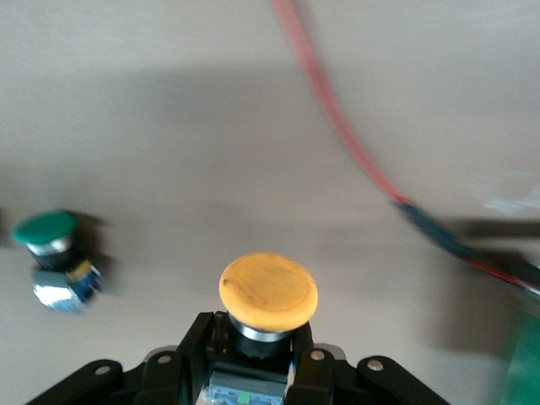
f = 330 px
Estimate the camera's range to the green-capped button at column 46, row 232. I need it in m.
About 0.234 m.
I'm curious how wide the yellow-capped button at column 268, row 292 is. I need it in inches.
About 1.5 in.
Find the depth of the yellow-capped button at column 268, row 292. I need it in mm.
About 123 mm.
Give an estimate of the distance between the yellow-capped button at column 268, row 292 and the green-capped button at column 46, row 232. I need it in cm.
About 19.7 cm.
